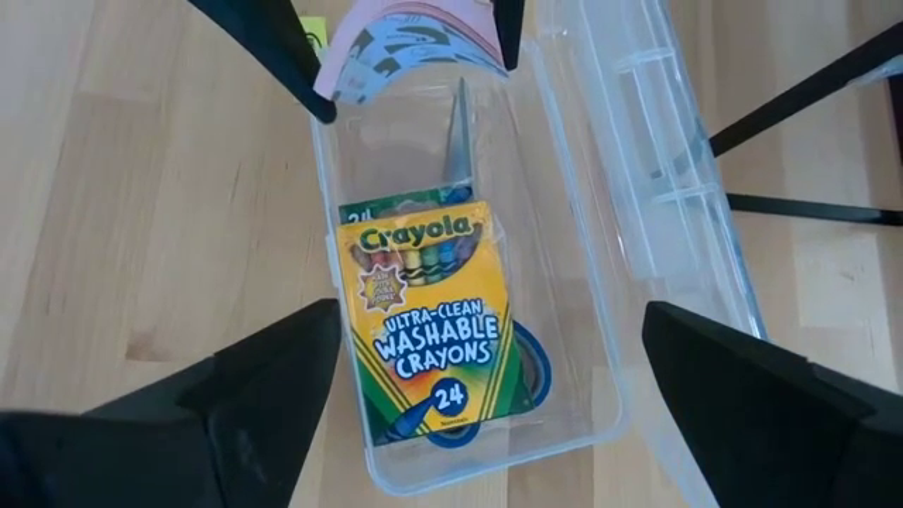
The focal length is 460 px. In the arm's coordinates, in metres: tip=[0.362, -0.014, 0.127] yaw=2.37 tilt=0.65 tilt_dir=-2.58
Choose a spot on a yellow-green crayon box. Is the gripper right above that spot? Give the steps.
Yellow-green crayon box: at (425, 318)
Where the gripper would land: (430, 351)
Offset right in the picture ~ -0.003 m
Offset up in the picture ~ 0.014 m
Picture right, in the arm's axes = (cos(yaw), sin(yaw)) = (cos(2.37), sin(2.37)) = (-0.717, 0.697)
Picture up, in the arm's axes = (-sin(yaw), cos(yaw)) = (-0.697, -0.717)
Move = offset right * picture right + offset up * picture up = -0.003 * (-0.717, 0.697) + 0.014 * (-0.697, -0.717) = (-0.008, -0.012) m
Target = tip + move = (0.362, -0.014) + (-0.008, -0.012) = (0.354, -0.026) m
Distance to move = sqrt((-0.008)**2 + (-0.012)**2) = 0.014 m
Lined up (within 0.02 m)? 0.014 < 0.02, so yes
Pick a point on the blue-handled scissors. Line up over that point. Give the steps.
Blue-handled scissors: at (459, 129)
Where the gripper would land: (430, 351)
Offset right in the picture ~ 0.020 m
Offset up in the picture ~ 0.130 m
Picture right, in the arm's axes = (cos(yaw), sin(yaw)) = (cos(2.37), sin(2.37)) = (-0.717, 0.697)
Picture up, in the arm's axes = (-sin(yaw), cos(yaw)) = (-0.697, -0.717)
Move = offset right * picture right + offset up * picture up = 0.020 * (-0.717, 0.697) + 0.130 * (-0.697, -0.717) = (-0.105, -0.079) m
Target = tip + move = (0.362, -0.014) + (-0.105, -0.079) = (0.257, -0.093) m
Distance to move = sqrt((-0.105)**2 + (-0.079)**2) = 0.131 m
Already lined up (within 0.02 m)? 0.131 >= 0.02, so no
